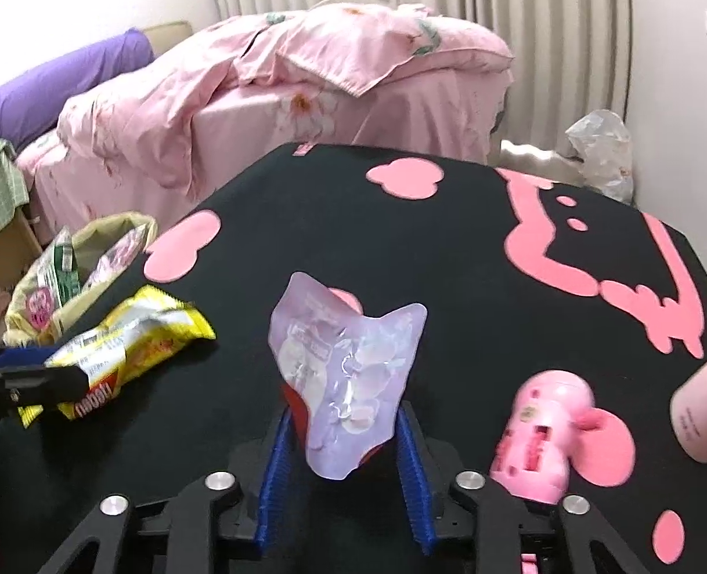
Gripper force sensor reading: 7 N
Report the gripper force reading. 7 N
I'd like to know which is nearer the camera: the yellow packet located at 139,340 or pixel 51,307. Tell me briefly. The yellow packet located at 139,340 is closer.
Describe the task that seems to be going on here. The gripper seems to be picking up or holding a pale purple packet over a black and pink surface.
The trash bag located at 132,221 from the yellow packet located at 139,340, distance? Tell me briefly. They're about 11.1 inches apart.
Check whether the distance from the camera to the table located at 458,258 exceeds 20 inches. (yes/no) no
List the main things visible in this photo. Gripper, wrappers, pink toy, black-and-pink surface, bed, curtain, lined bin, plastic bag
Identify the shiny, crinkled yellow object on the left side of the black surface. It is a packaged snack in a yellow wrapper.
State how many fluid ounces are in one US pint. One US pint contains 16 US fluid ounces.
Which is the more distant of the trash bag located at 132,221 and the spot located at 540,432? Tell me briefly. The trash bag is the farther one.
